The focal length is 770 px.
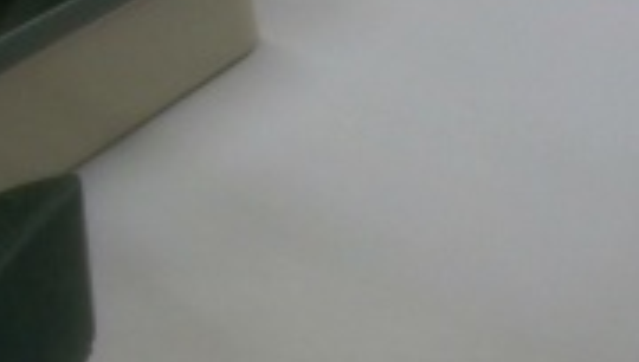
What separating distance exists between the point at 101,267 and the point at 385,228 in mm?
133

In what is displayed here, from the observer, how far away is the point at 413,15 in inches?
19.42

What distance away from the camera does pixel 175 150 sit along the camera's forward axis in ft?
1.382

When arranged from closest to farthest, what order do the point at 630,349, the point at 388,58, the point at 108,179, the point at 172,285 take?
the point at 630,349 → the point at 172,285 → the point at 108,179 → the point at 388,58

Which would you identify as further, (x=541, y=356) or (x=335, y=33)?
(x=335, y=33)

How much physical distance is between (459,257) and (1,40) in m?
0.232

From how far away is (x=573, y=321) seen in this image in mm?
288

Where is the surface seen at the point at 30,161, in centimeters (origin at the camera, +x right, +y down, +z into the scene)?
(-15.0, -1.0, 39.9)

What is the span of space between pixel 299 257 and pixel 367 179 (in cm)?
5.8

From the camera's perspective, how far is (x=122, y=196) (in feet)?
1.304

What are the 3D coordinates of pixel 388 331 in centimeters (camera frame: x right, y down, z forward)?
(2.7, 5.8, 29.9)

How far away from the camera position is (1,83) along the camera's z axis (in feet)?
1.206

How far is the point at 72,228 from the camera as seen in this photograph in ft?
0.304

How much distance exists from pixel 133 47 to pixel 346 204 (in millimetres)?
153

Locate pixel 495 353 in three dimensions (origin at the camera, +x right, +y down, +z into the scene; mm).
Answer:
(64, 63, 283)

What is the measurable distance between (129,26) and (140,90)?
0.039 metres

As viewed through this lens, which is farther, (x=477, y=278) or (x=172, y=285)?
(x=172, y=285)

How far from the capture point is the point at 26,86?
37.8 cm

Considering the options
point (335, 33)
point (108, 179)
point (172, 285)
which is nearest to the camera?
point (172, 285)

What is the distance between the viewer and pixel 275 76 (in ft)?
1.528

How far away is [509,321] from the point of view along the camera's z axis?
29.3 cm

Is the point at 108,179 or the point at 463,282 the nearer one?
the point at 463,282
